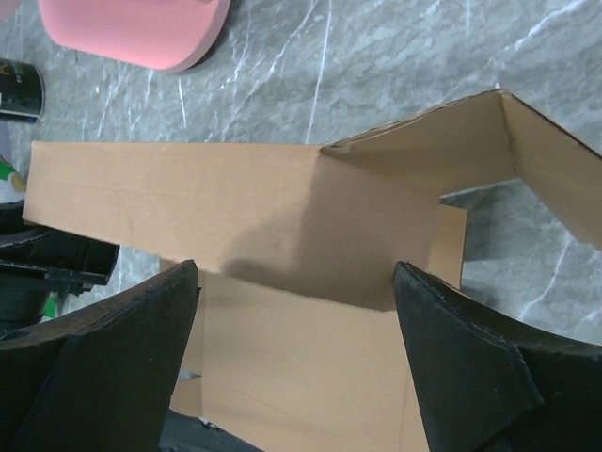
Question: What distance along the pointing axis separates the jaws from the box located at (295,233)?
Answer: Roughly 1.3 cm.

Question: If the jaws kept going straight ahead, would they pass within 2 cm of the box located at (295,233)? Return a boolean.
Answer: true

